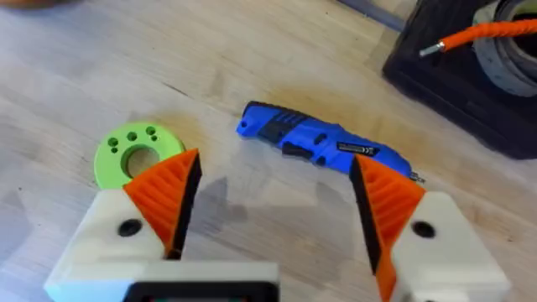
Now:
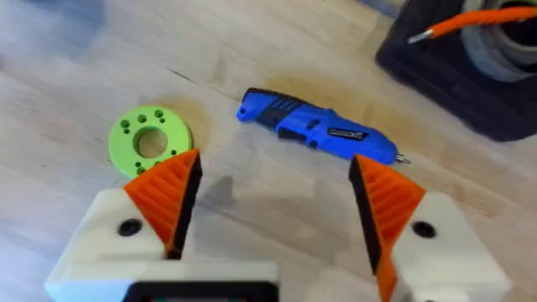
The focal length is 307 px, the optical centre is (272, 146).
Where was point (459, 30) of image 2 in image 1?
[471, 43]
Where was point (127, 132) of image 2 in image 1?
[114, 150]
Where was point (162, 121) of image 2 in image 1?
[154, 139]
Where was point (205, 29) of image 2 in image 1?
[202, 42]
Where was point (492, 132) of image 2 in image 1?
[508, 150]
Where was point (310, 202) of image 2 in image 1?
[316, 227]
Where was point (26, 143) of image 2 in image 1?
[1, 164]
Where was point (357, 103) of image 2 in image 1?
[365, 119]
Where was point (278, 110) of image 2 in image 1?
[283, 123]
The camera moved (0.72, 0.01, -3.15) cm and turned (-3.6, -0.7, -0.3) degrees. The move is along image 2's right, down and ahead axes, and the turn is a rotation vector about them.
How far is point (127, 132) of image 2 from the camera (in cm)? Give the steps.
Same point in image 1: (114, 150)
Lens distortion: small
With the camera's turn undone = (114, 150) rotated by (3.6, 0.7, 0.3) degrees = (119, 130)
Shift in x = 119 - 127 = -8 px, too small to triangulate
Depth by eye: about 35.5 cm
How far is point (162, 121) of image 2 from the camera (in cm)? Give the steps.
Same point in image 1: (154, 139)
Lens distortion: small
With the camera's turn undone = (154, 139) rotated by (3.6, 0.7, 0.3) degrees = (158, 119)
Shift in x = 158 - 162 = -4 px, too small to triangulate
Depth by eye: about 36.3 cm
